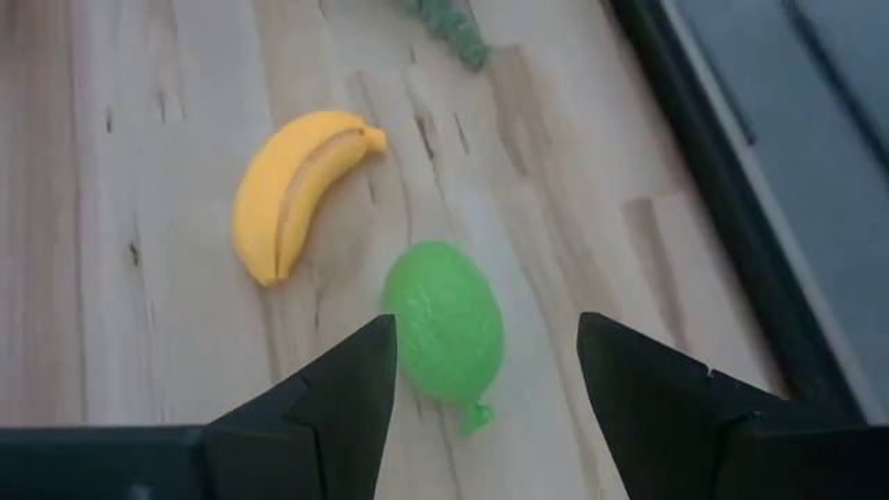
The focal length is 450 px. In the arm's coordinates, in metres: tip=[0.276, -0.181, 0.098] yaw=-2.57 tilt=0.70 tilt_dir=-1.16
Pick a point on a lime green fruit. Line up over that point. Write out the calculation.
Lime green fruit: at (439, 300)
Where the gripper would land: (450, 359)
Error right in the picture ~ -0.004 m
Error up in the picture ~ 0.023 m
Picture right, in the arm's axes = (cos(yaw), sin(yaw)) = (cos(-2.57), sin(-2.57)) = (-0.841, -0.541)
Picture up, in the arm's axes = (-sin(yaw), cos(yaw)) = (0.541, -0.841)
Move = error right * picture right + error up * picture up = -0.004 * (-0.841, -0.541) + 0.023 * (0.541, -0.841) = (0.016, -0.017) m
New position = tip + move = (0.276, -0.181) + (0.016, -0.017) = (0.292, -0.198) m
Distance to move = sqrt(0.016**2 + (-0.017)**2) = 0.023 m
Lined up already (within 0.02 m)? 0.023 >= 0.02, so no
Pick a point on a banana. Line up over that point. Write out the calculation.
Banana: at (322, 143)
Where the gripper would land: (450, 359)
Error right in the picture ~ -0.059 m
Error up in the picture ~ 0.100 m
Picture right, in the arm's axes = (cos(yaw), sin(yaw)) = (cos(-2.57), sin(-2.57)) = (-0.841, -0.541)
Picture up, in the arm's axes = (-sin(yaw), cos(yaw)) = (0.541, -0.841)
Move = error right * picture right + error up * picture up = -0.059 * (-0.841, -0.541) + 0.100 * (0.541, -0.841) = (0.104, -0.052) m
New position = tip + move = (0.276, -0.181) + (0.104, -0.052) = (0.380, -0.233) m
Distance to move = sqrt(0.104**2 + (-0.052)**2) = 0.116 m
Lined up already (within 0.02 m)? 0.116 >= 0.02, so no
